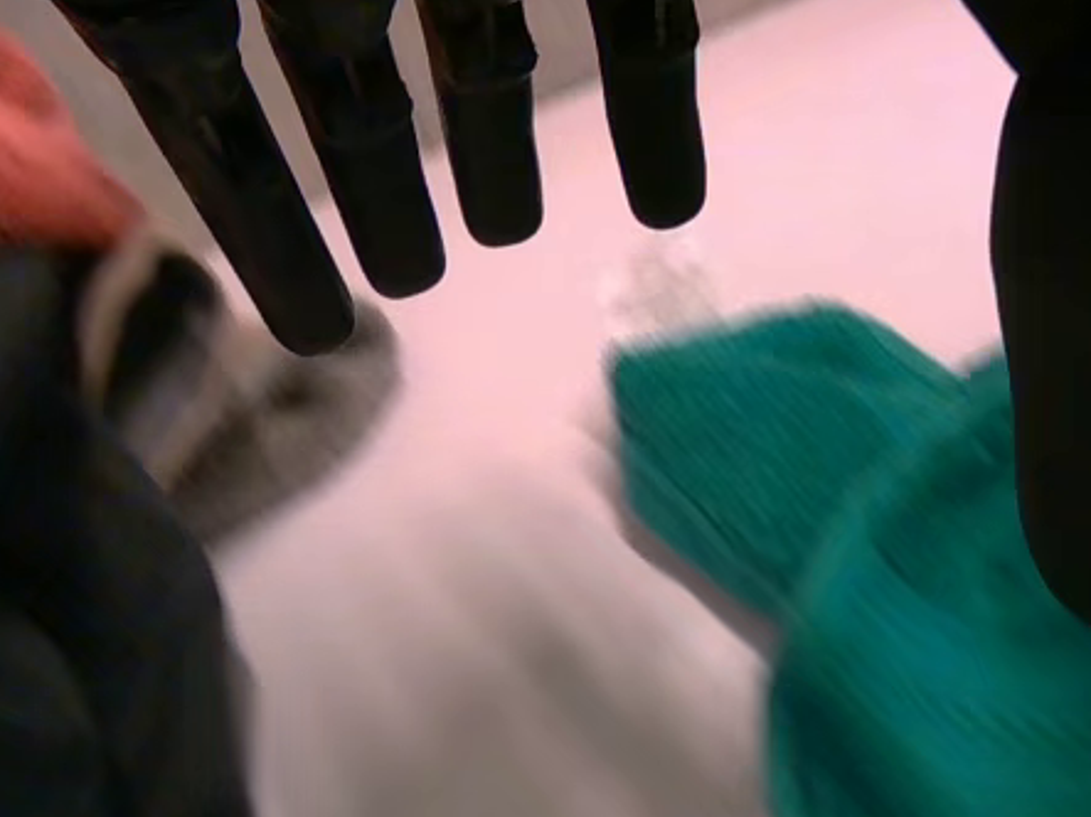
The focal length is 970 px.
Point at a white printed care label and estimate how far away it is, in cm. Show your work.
Pixel: (658, 298)
Edges: (605, 307), (711, 275)
Size in pixels = √((711 - 605)² + (307 - 275)²) = 111 px
Physical size ≈ 4.5 cm
Depth = focal length × physical size / size in pixels = 970 × 4.5 / 111 = 39.3 cm
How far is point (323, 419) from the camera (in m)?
0.34
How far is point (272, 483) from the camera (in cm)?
32.8
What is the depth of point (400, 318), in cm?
44.3
